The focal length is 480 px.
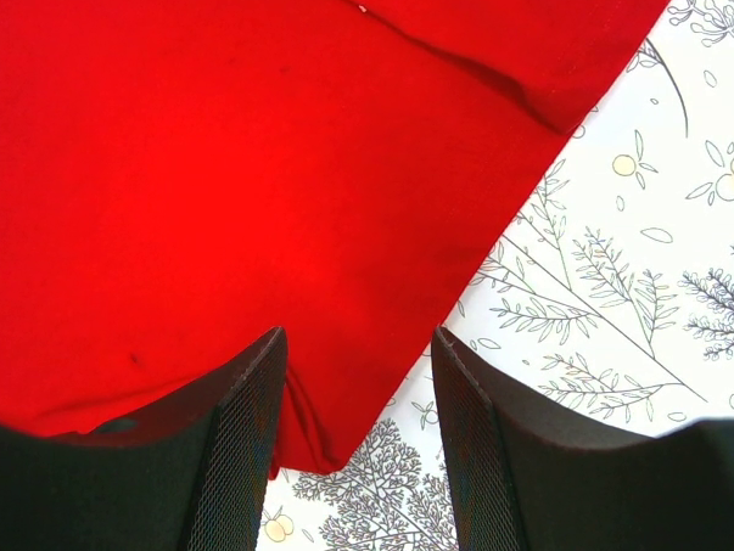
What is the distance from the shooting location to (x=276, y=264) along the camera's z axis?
0.688 ft

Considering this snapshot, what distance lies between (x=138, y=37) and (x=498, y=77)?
16.6cm

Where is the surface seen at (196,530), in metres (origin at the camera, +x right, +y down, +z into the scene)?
(-0.025, 0.038, 0.070)

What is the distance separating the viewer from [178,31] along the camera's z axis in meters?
0.216

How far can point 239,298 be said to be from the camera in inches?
8.46

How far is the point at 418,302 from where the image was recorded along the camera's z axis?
0.200 meters

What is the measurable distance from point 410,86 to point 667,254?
0.119 m

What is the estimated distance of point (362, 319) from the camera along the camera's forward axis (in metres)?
0.203

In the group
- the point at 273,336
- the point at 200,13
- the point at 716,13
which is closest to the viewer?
the point at 273,336

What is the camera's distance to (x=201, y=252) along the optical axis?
0.218 metres

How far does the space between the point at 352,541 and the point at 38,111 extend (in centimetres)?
25.7

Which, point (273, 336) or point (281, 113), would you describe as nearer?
point (273, 336)

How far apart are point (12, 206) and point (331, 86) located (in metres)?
0.175

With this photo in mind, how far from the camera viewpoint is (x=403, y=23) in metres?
0.193

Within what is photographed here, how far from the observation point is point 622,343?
0.186 metres

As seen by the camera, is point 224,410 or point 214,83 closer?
point 224,410

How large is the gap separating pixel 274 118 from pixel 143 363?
13.0cm

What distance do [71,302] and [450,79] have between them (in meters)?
0.207

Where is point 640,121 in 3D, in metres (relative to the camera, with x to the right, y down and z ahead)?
(0.104, -0.059, 0.181)

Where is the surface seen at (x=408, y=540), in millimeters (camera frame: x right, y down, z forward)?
(18, 116, 207)

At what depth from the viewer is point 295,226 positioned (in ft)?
0.683

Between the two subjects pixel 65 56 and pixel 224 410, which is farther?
pixel 65 56

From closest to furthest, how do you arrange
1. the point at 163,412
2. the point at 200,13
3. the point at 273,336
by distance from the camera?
the point at 163,412
the point at 273,336
the point at 200,13
